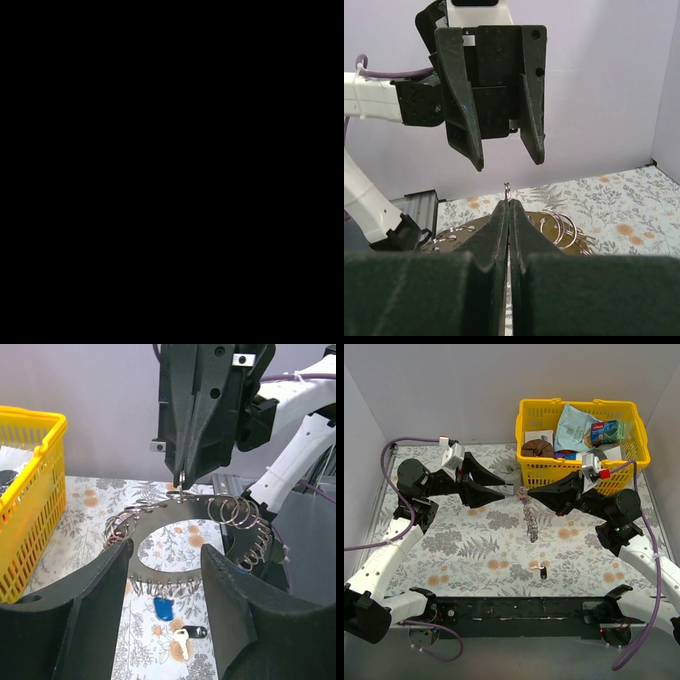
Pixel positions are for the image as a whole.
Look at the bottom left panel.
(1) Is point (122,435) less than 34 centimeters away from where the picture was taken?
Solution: No
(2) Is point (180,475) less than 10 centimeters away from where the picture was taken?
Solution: No
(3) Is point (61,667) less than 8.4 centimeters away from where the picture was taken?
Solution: Yes
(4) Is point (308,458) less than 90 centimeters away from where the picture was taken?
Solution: Yes
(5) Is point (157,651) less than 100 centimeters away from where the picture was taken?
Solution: Yes
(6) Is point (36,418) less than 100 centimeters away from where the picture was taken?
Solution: Yes
